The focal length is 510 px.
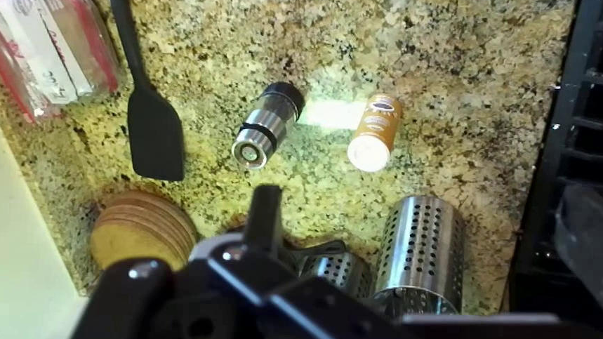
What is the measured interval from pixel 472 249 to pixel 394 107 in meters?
0.283

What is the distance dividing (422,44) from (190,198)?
484 mm

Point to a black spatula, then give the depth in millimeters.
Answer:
(155, 132), 824 millimeters

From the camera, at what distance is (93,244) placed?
3.022 feet

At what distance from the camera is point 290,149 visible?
2.556 feet

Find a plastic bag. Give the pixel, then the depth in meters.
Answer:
(39, 44), 0.701 meters

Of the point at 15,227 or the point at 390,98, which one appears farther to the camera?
the point at 15,227

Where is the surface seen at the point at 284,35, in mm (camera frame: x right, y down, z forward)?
(-21, -175, 672)

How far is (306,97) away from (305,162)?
0.114 m

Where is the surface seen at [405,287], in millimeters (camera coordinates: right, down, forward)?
(126, 143, 619)

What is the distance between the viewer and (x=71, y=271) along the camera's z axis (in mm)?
961

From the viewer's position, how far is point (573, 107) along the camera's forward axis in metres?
0.595

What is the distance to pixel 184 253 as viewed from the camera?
898 millimetres

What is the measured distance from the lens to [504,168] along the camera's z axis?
0.693 metres

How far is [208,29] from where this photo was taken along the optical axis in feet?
2.296

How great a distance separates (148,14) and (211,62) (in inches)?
4.09

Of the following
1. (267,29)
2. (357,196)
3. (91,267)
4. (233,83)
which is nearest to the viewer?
(267,29)

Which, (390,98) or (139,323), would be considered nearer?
(139,323)

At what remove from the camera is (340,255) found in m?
0.853
